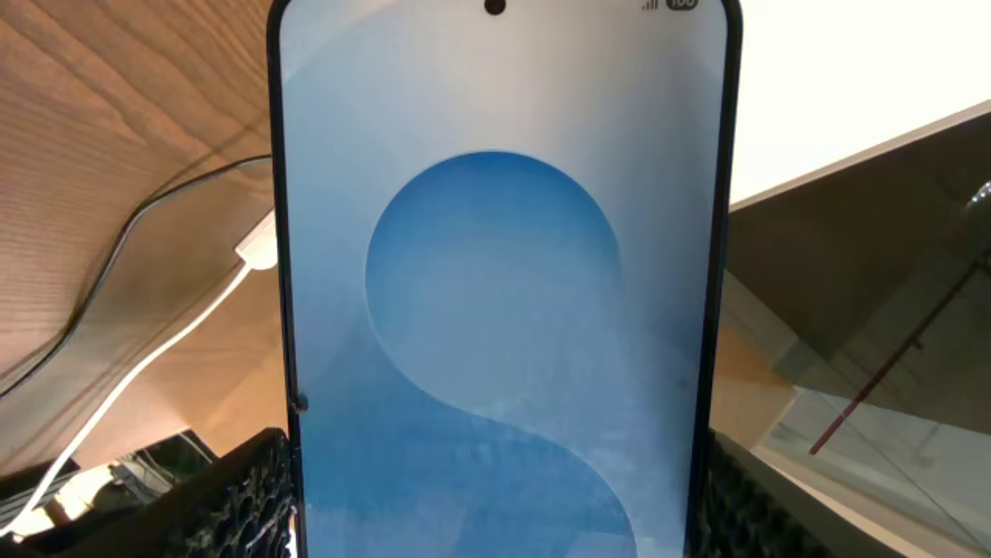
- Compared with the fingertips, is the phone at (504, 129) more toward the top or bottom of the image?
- The phone at (504, 129) is closer to the top edge than the fingertips.
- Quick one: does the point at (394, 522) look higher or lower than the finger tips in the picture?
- In the picture, the point at (394, 522) appears lower than the finger tips.
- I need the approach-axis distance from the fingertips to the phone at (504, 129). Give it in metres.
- Close to 0.014 metres.
